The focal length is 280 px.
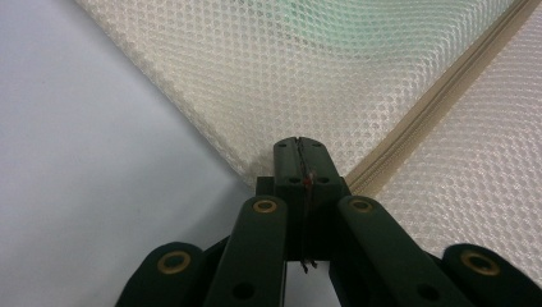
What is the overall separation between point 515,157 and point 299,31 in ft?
0.38

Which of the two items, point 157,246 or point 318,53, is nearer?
point 157,246

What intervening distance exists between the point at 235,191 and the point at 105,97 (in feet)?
0.23

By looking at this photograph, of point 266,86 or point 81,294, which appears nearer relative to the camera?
point 81,294

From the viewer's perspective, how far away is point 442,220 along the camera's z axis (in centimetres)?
9.8

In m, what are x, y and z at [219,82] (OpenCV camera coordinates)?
(-0.024, -0.032, 0.126)

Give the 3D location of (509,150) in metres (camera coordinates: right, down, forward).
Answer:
(0.108, -0.002, 0.125)

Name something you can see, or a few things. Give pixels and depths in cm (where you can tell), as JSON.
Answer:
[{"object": "zipper", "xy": [441, 96], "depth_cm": 13.4}, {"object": "mesh bag", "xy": [288, 70]}]

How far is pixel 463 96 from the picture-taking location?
0.452ft

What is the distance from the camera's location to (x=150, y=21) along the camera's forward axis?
0.415ft

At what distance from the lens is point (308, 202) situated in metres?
0.08

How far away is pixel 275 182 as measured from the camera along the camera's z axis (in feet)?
0.25

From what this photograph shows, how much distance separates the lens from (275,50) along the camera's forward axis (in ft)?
0.43

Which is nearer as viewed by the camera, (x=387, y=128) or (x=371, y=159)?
(x=371, y=159)

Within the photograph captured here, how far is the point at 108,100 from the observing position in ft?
0.39

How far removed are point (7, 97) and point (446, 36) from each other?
204 mm

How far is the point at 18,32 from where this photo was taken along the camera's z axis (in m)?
0.13
